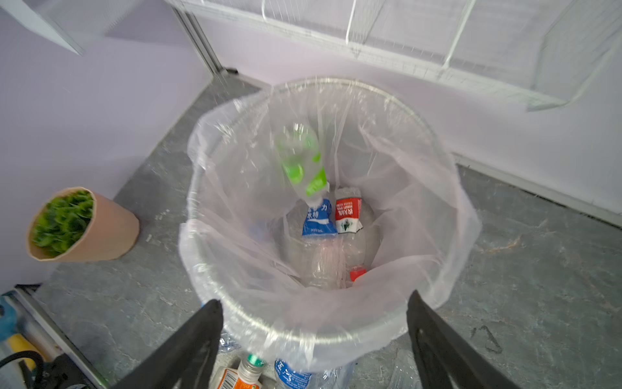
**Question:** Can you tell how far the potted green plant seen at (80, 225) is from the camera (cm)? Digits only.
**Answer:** 42.7

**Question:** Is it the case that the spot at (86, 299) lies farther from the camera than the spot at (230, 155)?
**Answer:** yep

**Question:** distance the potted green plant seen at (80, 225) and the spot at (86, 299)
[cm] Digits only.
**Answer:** 17.7

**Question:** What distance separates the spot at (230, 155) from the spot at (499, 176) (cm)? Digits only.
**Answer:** 56.8

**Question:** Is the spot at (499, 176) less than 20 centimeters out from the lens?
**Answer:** nope

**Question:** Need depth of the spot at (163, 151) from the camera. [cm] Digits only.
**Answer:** 61.2

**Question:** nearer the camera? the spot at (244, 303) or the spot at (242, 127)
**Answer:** spot at (244, 303)

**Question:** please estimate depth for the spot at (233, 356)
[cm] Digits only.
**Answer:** 39.4

